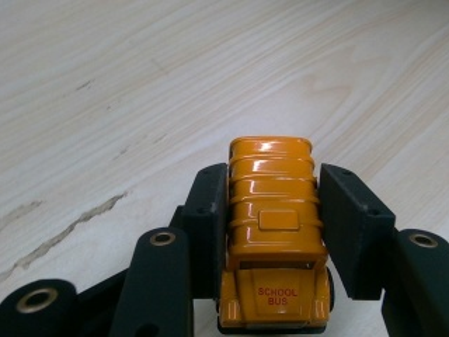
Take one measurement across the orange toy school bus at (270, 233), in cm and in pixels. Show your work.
Actual span ≈ 2.5 cm
Edges: (228, 233), (320, 233)
Apparent span = 320 - 228 = 92 px
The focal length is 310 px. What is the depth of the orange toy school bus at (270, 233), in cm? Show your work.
Distance from the camera = focal length × actual span / apparent span = 310 × 2.5 / 92 = 8.4 cm
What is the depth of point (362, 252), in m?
0.071
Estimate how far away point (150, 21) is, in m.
0.217
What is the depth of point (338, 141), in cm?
16.8
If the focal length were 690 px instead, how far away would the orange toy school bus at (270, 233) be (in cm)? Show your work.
Distance from the camera = focal length × actual span / apparent span = 690 × 2.5 / 92 = 18.8 cm
